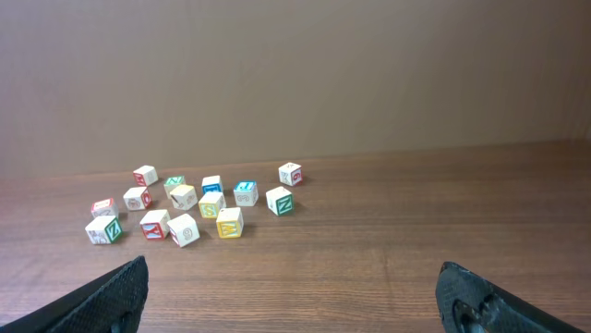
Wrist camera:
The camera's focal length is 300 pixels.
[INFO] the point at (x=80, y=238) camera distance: 45.8 centimetres
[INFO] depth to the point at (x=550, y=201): 41.9 centimetres
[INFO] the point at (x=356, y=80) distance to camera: 56.6 centimetres
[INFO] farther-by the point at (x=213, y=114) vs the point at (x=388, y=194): 13.6 centimetres
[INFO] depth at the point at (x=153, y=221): 42.3 centimetres
